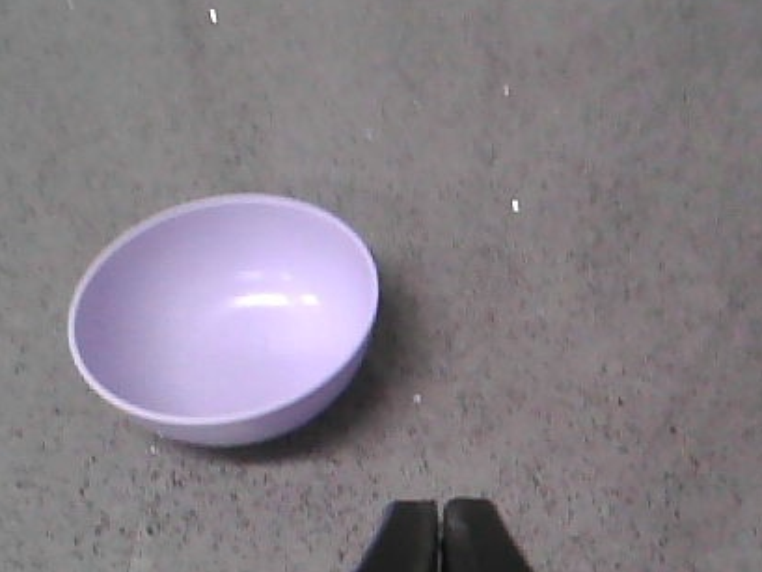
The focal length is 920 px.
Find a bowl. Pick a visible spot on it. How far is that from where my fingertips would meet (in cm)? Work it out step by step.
Where the fingertips would meet: at (440, 566), depth ≈ 12.0 cm
Bowl: at (222, 319), depth ≈ 45.8 cm
Forward = object depth − fingertip depth = 45.8 − 12.0 = 33.8 cm
Right of the fingertips ≈ -10.8 cm
Down from the fingertips ≈ -3.8 cm
Distance = √(forward² + right² + down²) = √(33.8² + (-10.8)² + (-3.8)²) = 35.7 cm
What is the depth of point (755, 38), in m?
0.617
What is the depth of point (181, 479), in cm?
41.5
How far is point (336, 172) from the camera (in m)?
0.547
